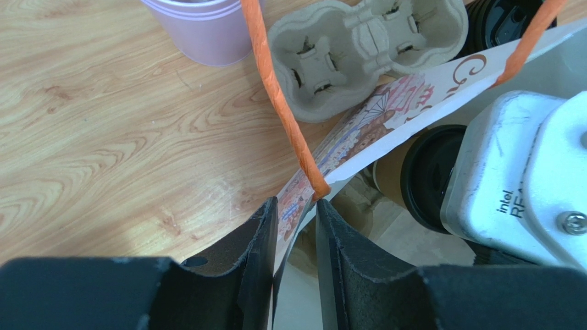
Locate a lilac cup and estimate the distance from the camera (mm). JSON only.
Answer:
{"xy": [207, 24], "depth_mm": 211}

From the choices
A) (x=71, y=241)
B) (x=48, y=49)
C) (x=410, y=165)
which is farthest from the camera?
(x=71, y=241)

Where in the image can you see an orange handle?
[275,82]

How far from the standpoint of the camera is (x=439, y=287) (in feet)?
0.102

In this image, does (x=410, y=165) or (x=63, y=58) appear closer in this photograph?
(x=410, y=165)

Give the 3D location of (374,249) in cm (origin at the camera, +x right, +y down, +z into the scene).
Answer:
(2.1, 2.3, 8.3)

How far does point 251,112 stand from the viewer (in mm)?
346

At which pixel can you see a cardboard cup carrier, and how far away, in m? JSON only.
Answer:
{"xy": [365, 48], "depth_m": 0.292}

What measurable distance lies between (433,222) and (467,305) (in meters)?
0.225

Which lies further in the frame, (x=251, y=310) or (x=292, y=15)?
(x=292, y=15)

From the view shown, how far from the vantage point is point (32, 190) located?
31.9 cm

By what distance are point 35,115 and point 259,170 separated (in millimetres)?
244

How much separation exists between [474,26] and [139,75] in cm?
36.0

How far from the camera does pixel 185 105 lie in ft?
1.096

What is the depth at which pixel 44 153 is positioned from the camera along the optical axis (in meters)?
0.317

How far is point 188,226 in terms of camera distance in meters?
0.349

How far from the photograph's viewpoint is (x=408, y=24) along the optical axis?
1.116 ft

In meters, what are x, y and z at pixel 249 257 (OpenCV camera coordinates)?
(-0.012, 0.023, 0.076)

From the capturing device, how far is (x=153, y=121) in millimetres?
331

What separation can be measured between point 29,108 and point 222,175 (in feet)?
0.691
